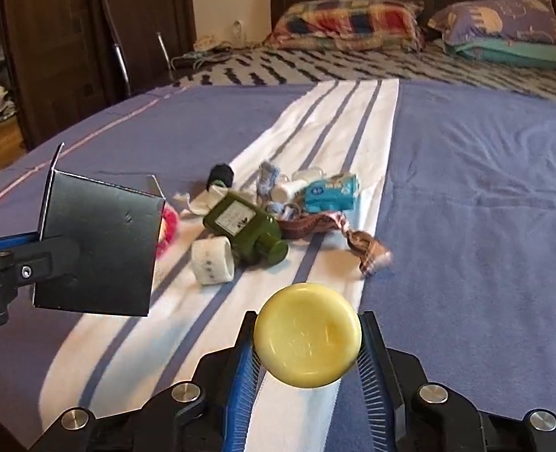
**What's the distance from my viewpoint to the bed located at column 549, row 229 in m? Roughly is fine. Answer in JSON.**
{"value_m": 0.28}

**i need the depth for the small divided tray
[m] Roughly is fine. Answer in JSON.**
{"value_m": null}

